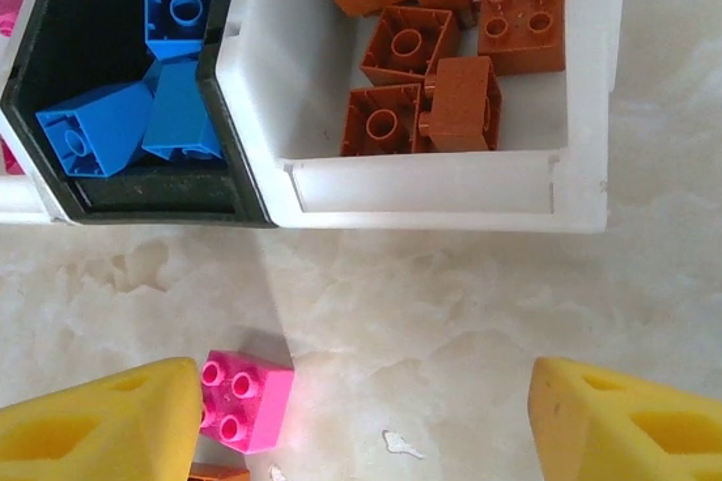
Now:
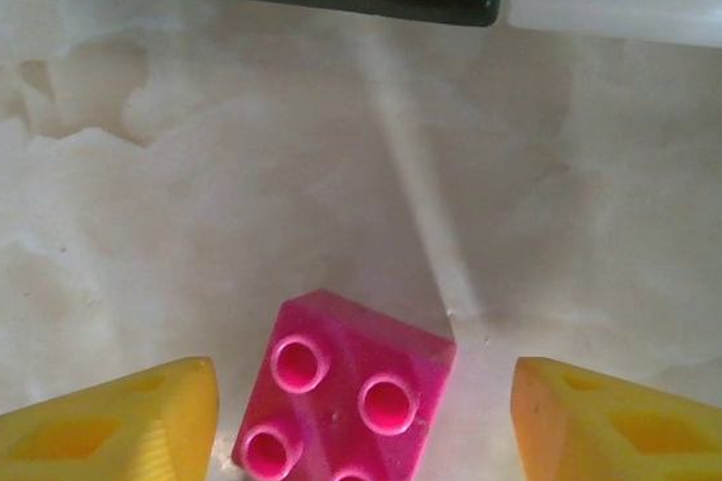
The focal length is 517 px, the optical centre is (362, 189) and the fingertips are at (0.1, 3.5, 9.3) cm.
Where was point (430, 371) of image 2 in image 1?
[263, 372]
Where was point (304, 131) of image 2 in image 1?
[232, 276]
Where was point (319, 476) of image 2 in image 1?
[218, 421]
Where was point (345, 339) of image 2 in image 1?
[232, 362]
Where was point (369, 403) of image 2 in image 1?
[235, 385]
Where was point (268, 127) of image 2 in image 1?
[218, 276]
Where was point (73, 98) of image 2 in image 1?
[135, 271]
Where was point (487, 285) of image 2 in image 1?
[307, 340]
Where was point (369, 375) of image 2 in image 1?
[236, 373]
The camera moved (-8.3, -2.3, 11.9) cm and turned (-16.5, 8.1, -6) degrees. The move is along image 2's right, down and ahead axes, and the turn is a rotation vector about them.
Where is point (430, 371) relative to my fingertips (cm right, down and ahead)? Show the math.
In image 1: (263, 372)
Lens distortion: small
Corrected for the turn = (263, 372) rotated by (16.5, -8.1, 6) degrees = (181, 205)
Parallax in x = 181 - 430 = -249 px
Pixels from centre = 181 - 362 = -181 px
Depth = (focal length × move right - pixels from centre × move ahead) / parallax = (517 × (-8.3) - (-181) × 11.9) / (-249) = (-4291.1 - (-2153.9)) / (-249) = -2137.2 / (-249) = 8.6 cm
Right of the camera = (x - centre x) × depth / focal length = (430 - 362) × 8.6 / 517 = 1.1 cm
Down from the camera = (y - centre y) × depth / focal length = (371 - 189) × 8.6 / 517 = 3.0 cm
Offset = (right, down, depth) - fingertips = (1.1, 3.0, 8.6) - (0.1, 3.5, 9.3) = (1.0, -0.5, -0.7) cm
Between the fingers? yes
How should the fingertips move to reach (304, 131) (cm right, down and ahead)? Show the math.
In image 1: (232, 276)
Lens distortion: small
Corrected for the turn = (232, 276) rotated by (16.5, -8.1, 6) degrees = (150, 108)
Parallax in x = 150 - 304 = -154 px
Pixels from centre = 150 - 362 = -212 px
Depth = (focal length × move right - pixels from centre × move ahead) / parallax = (517 × (-8.3) - (-212) × 11.9) / (-154) = (-4291.1 - (-2522.8)) / (-154) = -1768.3 / (-154) = 11.5 cm
Right of the camera = (x - centre x) × depth / focal length = (304 - 362) × 11.5 / 517 = -1.3 cm
Down from the camera = (y - centre y) × depth / focal length = (131 - 189) × 11.5 / 517 = -1.3 cm
Offset = (right, down, depth) - fingertips = (-1.3, -1.3, 11.5) - (0.1, 3.5, 9.3) = (-1.4, -4.8, 2.2) cm
Between the fingers? no
